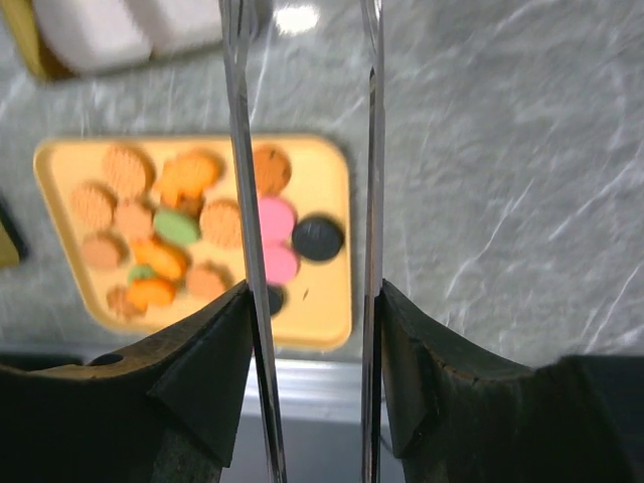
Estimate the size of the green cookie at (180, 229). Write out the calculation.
Physical size ≈ 4.7 cm
Opposite edges: (153, 220), (200, 236)
Size in the image = √((200 − 153)² + (236 − 220)²) = 50 px
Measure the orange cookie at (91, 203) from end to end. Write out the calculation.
Physical size ≈ 4.6 cm
Opposite edges: (76, 188), (111, 223)
Size in the image = √((111 − 76)² + (223 − 188)²) = 49 px
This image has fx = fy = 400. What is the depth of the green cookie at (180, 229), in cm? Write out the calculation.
Depth = focal length × physical size ÷ size in the image = 400 × 4.7 ÷ 50 = 37.6 cm
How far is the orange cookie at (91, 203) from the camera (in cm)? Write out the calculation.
Depth = focal length × physical size ÷ size in the image = 400 × 4.6 ÷ 49 = 37.6 cm
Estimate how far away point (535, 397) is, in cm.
3.8
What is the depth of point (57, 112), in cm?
36.3
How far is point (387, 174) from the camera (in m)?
0.335
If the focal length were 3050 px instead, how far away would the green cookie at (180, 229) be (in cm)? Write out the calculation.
Depth = focal length × physical size ÷ size in the image = 3050 × 4.7 ÷ 50 = 286.7 cm
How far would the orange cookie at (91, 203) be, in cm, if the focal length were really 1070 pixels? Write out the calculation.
Depth = focal length × physical size ÷ size in the image = 1070 × 4.6 ÷ 49 = 100.4 cm
